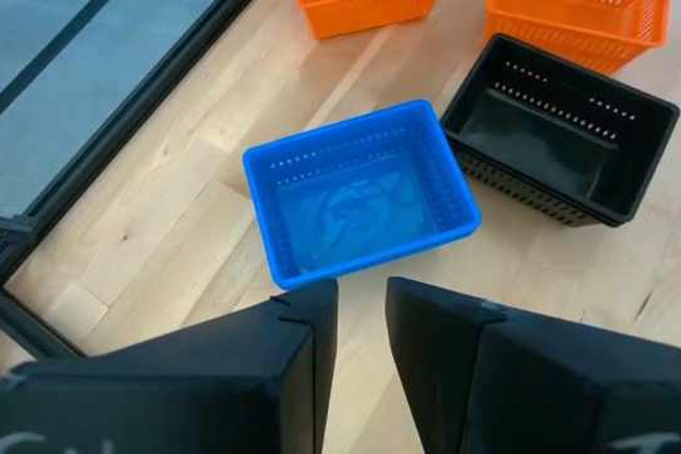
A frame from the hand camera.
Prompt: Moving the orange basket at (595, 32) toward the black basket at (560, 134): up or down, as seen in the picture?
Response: Down

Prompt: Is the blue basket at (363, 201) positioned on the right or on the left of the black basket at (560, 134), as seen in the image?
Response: Left

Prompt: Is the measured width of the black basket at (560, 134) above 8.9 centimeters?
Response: Yes

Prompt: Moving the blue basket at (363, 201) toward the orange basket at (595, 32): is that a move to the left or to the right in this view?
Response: Right

